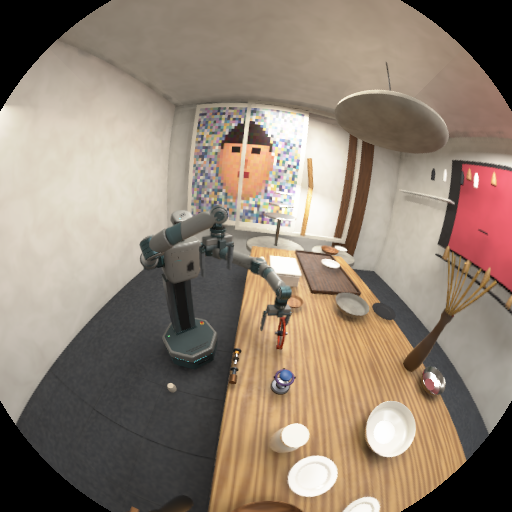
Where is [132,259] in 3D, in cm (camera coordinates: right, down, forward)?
(-227.1, 6.4, 271.2)

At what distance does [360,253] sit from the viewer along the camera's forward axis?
13.209 ft

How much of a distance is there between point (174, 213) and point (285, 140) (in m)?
3.004

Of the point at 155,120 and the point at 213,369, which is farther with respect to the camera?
the point at 155,120

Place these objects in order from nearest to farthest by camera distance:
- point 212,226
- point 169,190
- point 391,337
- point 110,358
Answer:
point 212,226
point 391,337
point 110,358
point 169,190

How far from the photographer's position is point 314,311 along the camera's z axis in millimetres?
1373

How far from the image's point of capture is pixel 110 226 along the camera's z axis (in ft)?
6.665

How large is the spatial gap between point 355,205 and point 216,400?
4.225m

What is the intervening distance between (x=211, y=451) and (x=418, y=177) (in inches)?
211.12

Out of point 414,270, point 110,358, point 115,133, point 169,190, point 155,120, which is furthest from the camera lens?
point 169,190

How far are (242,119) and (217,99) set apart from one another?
808mm

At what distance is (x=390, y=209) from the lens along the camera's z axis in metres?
3.508

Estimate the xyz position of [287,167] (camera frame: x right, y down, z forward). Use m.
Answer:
(0.628, -1.763, 3.193)

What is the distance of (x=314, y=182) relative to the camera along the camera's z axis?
3.441m

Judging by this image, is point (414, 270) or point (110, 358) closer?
point (110, 358)

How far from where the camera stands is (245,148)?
305.7 centimetres

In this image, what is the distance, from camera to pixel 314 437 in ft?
1.544

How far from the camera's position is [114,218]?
2.095m

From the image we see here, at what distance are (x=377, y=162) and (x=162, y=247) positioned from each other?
15.149ft

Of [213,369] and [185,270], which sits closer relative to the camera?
[185,270]

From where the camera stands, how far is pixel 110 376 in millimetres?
1076

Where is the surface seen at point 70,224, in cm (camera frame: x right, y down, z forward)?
(-221.9, -37.7, 125.5)

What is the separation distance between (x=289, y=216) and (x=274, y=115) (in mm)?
2192
